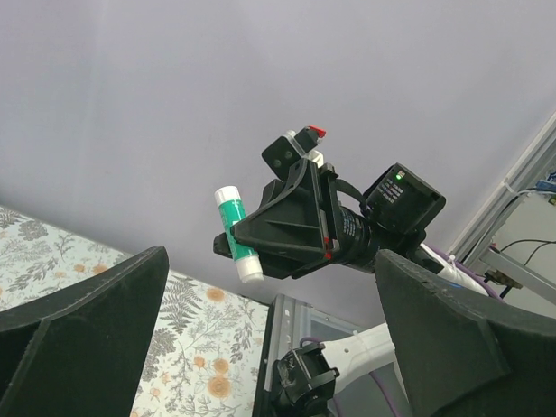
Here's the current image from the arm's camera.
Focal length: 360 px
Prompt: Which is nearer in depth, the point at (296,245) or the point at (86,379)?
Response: Going with the point at (86,379).

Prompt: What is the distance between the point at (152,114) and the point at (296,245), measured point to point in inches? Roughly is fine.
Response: Around 20 inches.

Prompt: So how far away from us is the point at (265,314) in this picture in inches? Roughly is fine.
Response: I'd say 31 inches.

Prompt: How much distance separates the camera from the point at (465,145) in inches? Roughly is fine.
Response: 26 inches.

